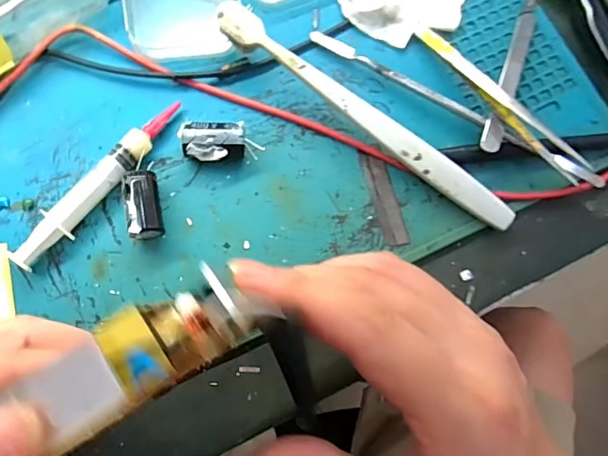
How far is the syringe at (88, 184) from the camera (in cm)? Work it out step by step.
Edge pixels: (180, 102), (17, 267)
Actual size across the line of sight ≈ 11.9 cm
Size in the image = √((180 − 17)² + (267 − 102)²) = 232 px
Focal length ≈ 480 px
Distance from the camera = focal length × actual size ÷ size in the image = 480 × 11.9 ÷ 232 = 24.6 cm
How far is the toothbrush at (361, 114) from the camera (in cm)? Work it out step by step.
Edge pixels: (217, 8), (510, 227)
Actual size across the line of sight ≈ 19.0 cm
Size in the image = √((510 − 217)² + (227 − 8)²) = 366 px
Distance from the camera = focal length × actual size ÷ size in the image = 480 × 19.0 ÷ 366 = 24.9 cm
